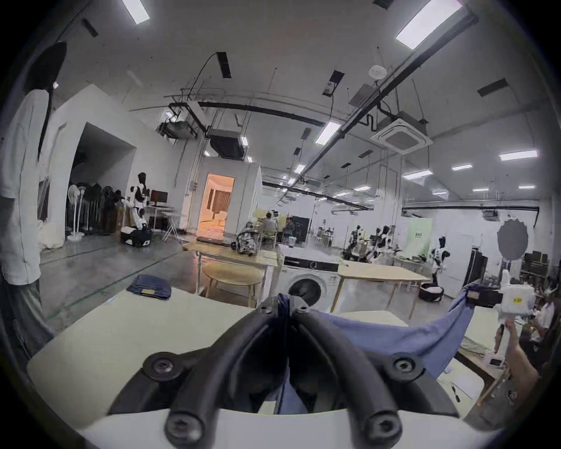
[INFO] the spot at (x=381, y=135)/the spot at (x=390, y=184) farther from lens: The spot at (x=390, y=184).
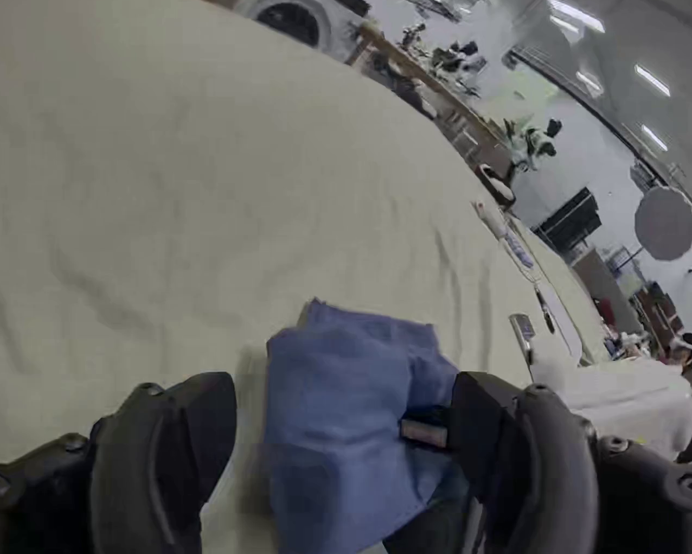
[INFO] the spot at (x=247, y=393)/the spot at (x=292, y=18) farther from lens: The spot at (x=292, y=18).
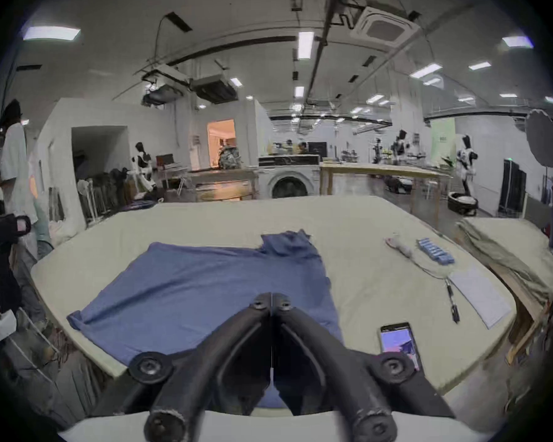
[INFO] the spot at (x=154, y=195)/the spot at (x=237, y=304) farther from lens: The spot at (x=154, y=195).
